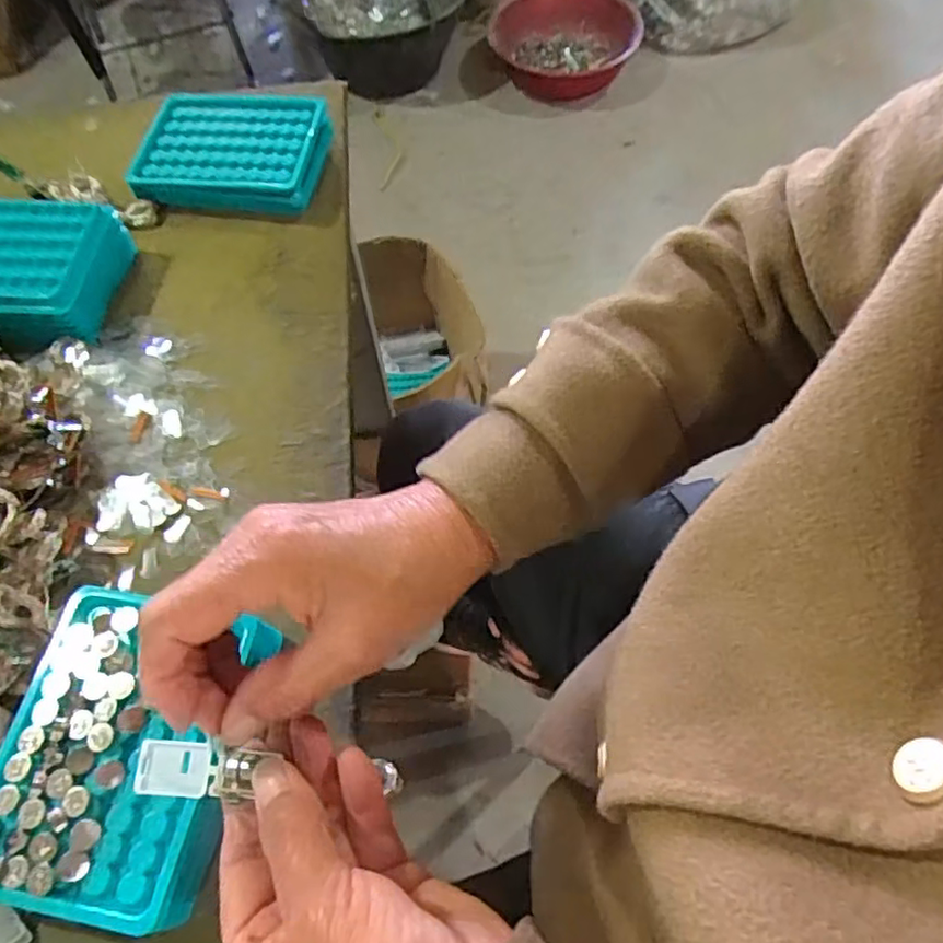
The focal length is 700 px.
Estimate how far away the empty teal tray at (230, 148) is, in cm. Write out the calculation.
Endpoints: (138, 147), (327, 159)
Physical size ≈ 14.0 cm
Apparent size = √((327 - 138)² + (159 - 147)²) = 189 px
Depth = focal length · physical size / apparent size = 700 · 14.0 / 189 = 51.9 cm
